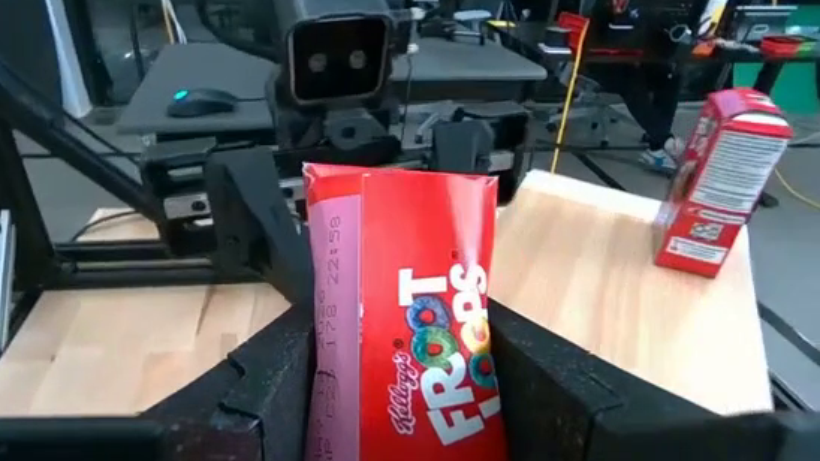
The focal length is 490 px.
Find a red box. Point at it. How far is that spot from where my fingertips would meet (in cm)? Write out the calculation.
Where the fingertips would meet: pixel (400, 314), depth ≈ 10.9 cm
Red box: pixel (741, 138), depth ≈ 31.6 cm
Forward = object depth − fingertip depth = 31.6 − 10.9 = 20.7 cm
Right of the fingertips ≈ 24.4 cm
Down from the fingertips ≈ -7.9 cm
Total distance = √(forward² + right² + down²) = √(20.7² + 24.4² + (-7.9)²) = 33.0 cm
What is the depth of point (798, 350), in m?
1.713
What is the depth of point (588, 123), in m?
3.407
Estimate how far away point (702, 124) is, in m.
0.369
